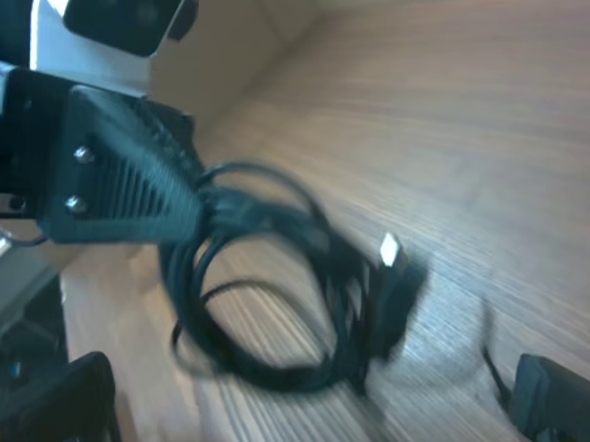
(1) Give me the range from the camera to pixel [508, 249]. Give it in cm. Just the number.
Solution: 32.9
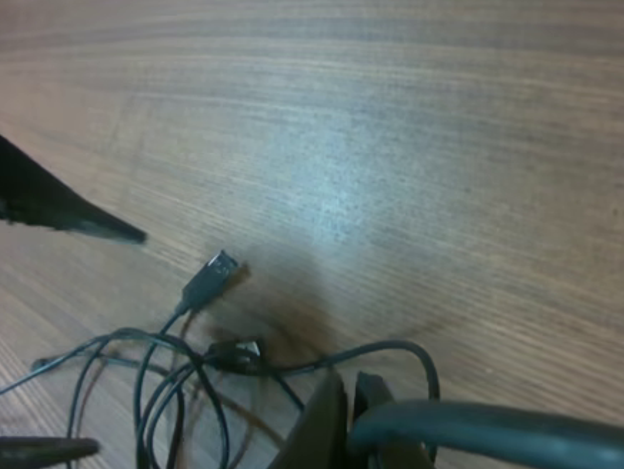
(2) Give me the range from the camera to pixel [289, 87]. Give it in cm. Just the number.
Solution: 26.9
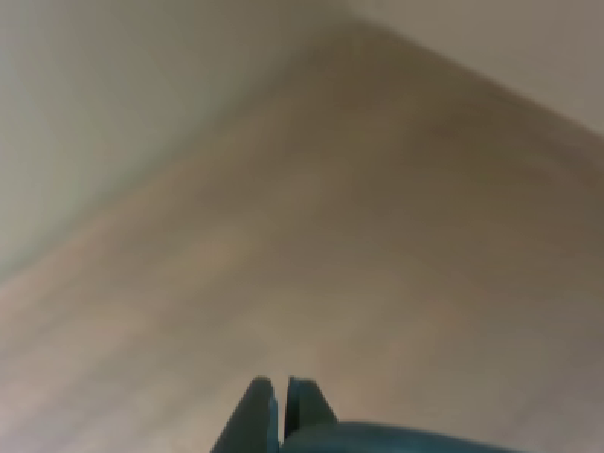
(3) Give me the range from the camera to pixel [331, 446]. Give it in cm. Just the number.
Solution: 6.6
